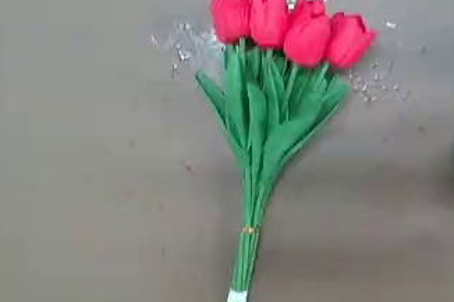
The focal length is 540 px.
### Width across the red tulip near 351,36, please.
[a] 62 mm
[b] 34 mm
[b] 34 mm

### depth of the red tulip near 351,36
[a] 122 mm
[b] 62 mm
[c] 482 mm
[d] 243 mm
[c] 482 mm

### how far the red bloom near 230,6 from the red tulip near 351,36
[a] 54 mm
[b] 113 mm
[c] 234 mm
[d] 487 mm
[b] 113 mm

